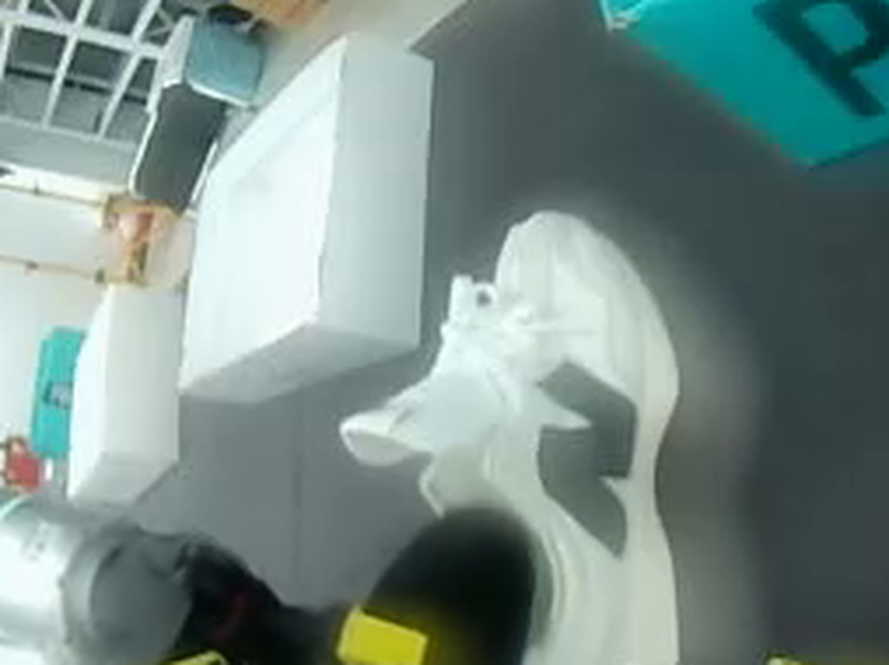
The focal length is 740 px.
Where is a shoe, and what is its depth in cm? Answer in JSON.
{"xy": [540, 411], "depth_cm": 38.0}
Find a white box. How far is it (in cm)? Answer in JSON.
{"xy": [313, 204], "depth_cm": 59.1}
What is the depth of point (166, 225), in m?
4.350
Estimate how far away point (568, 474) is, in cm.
37.3
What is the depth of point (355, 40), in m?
0.607
